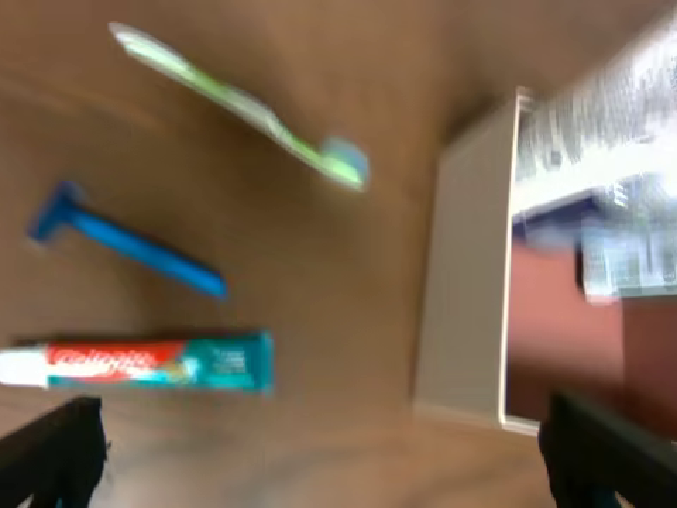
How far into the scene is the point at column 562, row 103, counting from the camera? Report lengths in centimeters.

about 25.3 cm

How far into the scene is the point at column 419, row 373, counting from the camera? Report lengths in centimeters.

about 31.0 cm

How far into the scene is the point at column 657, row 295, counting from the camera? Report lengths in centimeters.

about 36.7 cm

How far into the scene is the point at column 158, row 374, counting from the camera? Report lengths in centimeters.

about 25.0 cm

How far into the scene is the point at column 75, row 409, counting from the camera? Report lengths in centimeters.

about 8.6 cm

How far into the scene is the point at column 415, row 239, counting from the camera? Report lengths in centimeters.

about 34.2 cm

